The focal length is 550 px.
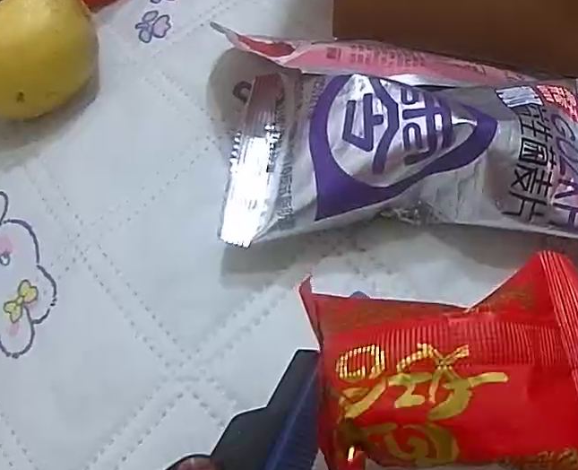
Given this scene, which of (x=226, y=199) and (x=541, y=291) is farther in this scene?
(x=226, y=199)

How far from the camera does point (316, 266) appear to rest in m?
0.17

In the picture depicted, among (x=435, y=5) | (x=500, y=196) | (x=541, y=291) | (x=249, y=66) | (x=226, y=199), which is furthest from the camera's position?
(x=249, y=66)

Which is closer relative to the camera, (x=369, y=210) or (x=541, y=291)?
(x=541, y=291)

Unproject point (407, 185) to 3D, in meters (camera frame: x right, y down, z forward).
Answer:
(0.033, -0.014, 0.153)

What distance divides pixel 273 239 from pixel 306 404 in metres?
0.08

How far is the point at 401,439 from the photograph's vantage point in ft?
0.30

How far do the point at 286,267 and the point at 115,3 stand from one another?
174mm

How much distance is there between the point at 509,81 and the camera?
18.1cm

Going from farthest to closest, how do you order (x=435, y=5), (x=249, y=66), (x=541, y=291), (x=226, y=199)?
(x=249, y=66), (x=435, y=5), (x=226, y=199), (x=541, y=291)

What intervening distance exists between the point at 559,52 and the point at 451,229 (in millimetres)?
91

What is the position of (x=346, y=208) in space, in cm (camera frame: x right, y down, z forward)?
(1.6, -0.7, 15.6)

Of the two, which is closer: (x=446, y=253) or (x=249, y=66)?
(x=446, y=253)

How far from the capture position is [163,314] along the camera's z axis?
6.60 inches

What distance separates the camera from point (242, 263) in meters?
0.17

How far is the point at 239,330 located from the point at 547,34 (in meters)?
0.16

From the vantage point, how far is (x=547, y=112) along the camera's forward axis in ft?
0.49

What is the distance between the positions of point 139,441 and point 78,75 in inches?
5.42

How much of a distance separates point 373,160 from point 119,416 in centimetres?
10.5

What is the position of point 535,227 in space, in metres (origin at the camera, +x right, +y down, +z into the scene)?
(0.069, -0.002, 0.144)

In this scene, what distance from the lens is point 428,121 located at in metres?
0.15

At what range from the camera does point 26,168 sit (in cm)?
20.3

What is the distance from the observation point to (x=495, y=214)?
148mm
